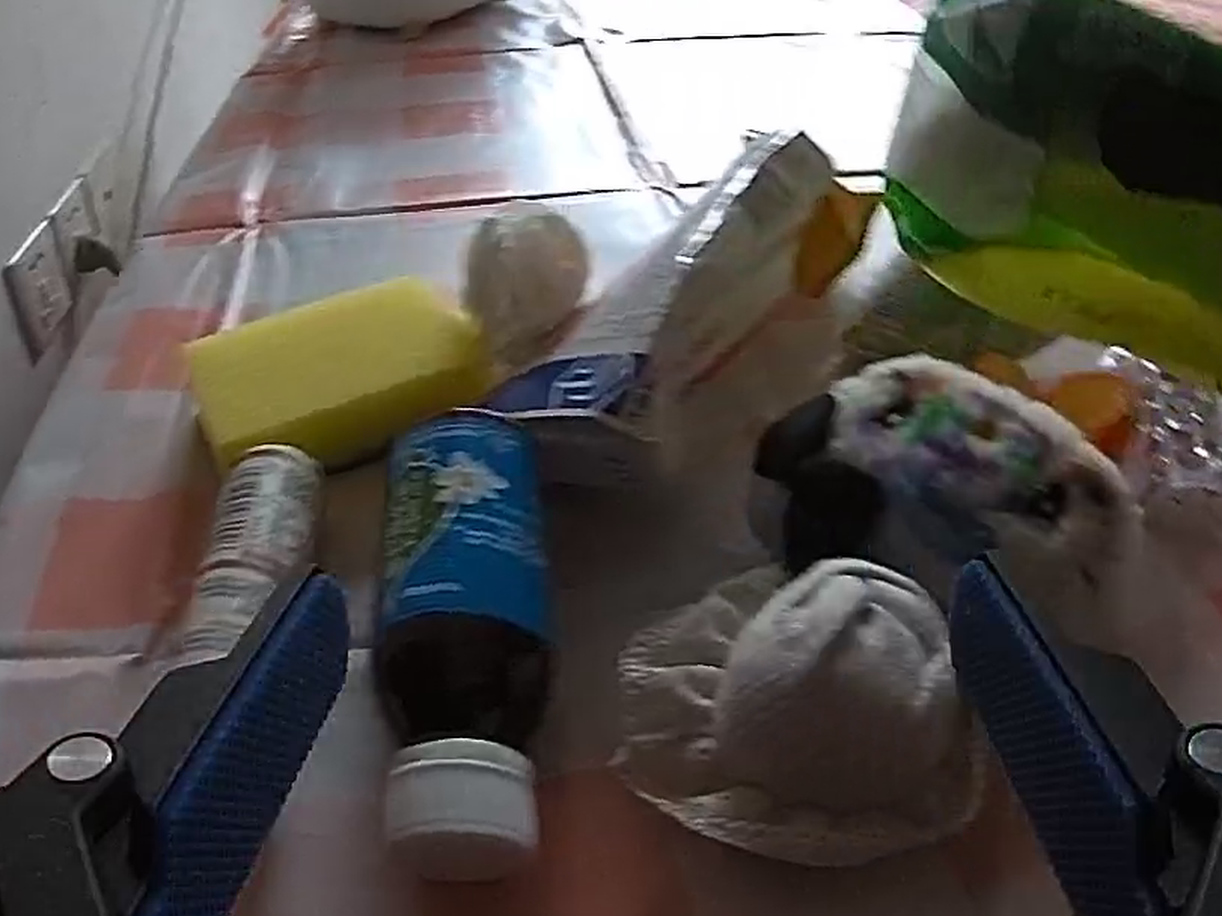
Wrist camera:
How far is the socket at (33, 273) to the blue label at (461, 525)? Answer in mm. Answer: Best guess: 635mm.
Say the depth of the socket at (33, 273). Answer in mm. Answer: 633mm.
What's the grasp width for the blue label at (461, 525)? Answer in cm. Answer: Around 3.7cm, I'd say.
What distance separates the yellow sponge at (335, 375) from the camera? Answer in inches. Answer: Roughly 10.6in from the viewpoint.
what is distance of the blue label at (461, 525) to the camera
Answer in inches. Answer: Roughly 7.9in.
